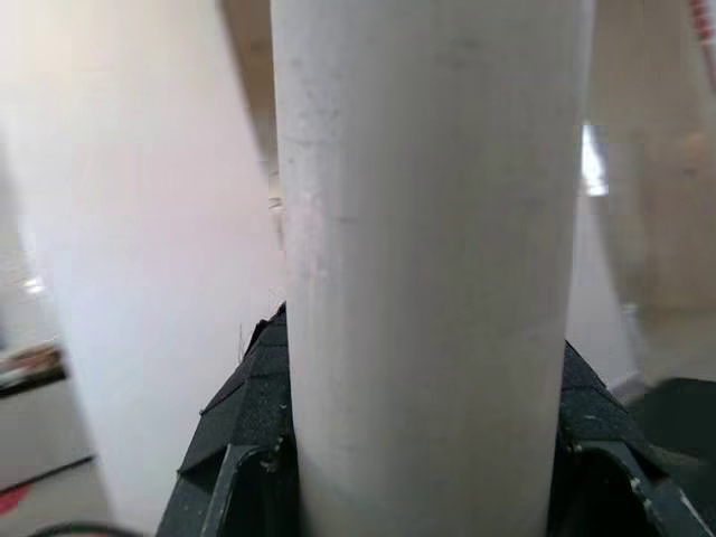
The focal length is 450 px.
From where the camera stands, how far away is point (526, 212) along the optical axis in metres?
0.058

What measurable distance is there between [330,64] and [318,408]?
0.133 feet

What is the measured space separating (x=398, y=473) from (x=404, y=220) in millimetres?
30

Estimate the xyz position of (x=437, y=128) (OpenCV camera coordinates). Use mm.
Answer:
(9, -16, 54)

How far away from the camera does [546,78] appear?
0.056m

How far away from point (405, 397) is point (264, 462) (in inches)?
0.81

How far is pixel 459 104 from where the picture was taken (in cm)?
5.4

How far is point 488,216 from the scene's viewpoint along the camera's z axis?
5.7cm

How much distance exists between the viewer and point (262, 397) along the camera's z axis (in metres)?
0.065

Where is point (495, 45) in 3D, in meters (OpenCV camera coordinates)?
(0.016, -0.026, 0.054)

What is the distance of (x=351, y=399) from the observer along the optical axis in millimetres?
53

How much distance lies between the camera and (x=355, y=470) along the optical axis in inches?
2.16

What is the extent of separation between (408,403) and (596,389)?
33 millimetres

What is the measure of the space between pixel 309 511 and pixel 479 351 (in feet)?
0.104

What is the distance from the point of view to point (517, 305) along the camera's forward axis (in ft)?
0.187

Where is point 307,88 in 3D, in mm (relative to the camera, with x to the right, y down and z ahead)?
(-6, -21, 54)

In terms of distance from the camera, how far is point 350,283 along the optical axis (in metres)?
0.054
